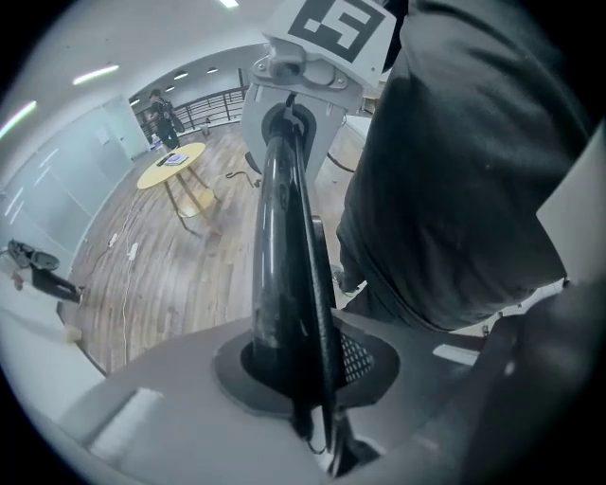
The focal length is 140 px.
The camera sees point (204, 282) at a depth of 0.963 m.
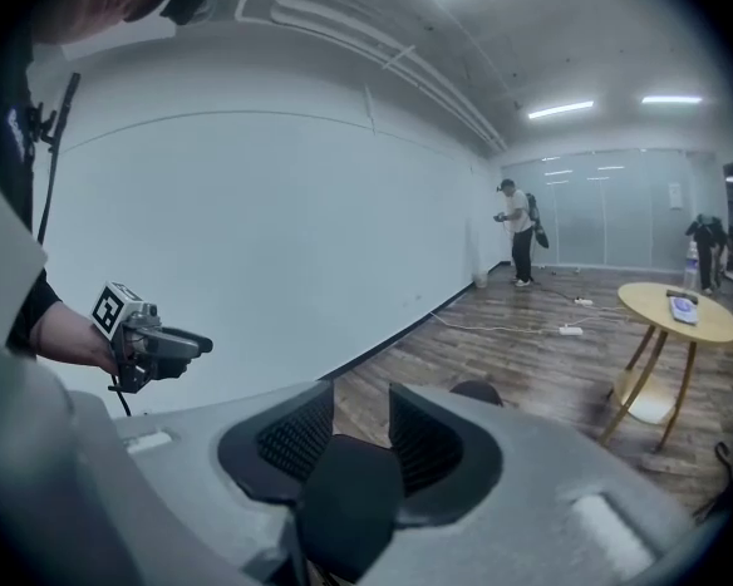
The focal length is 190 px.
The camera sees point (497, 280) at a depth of 2.827 m.
